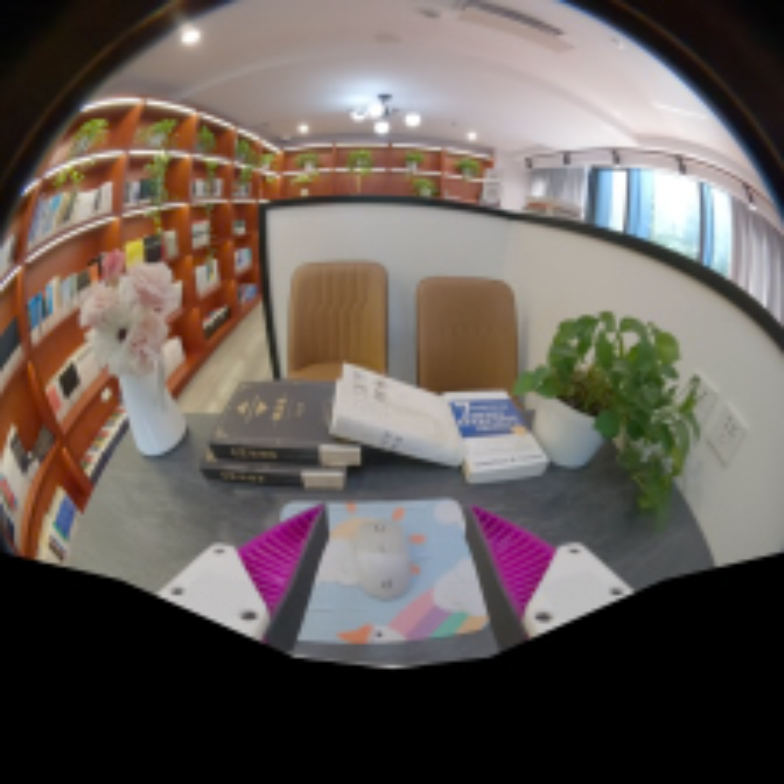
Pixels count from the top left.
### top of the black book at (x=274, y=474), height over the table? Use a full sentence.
Measured up from the table, the highest point of the black book at (x=274, y=474) is at 0.031 m.

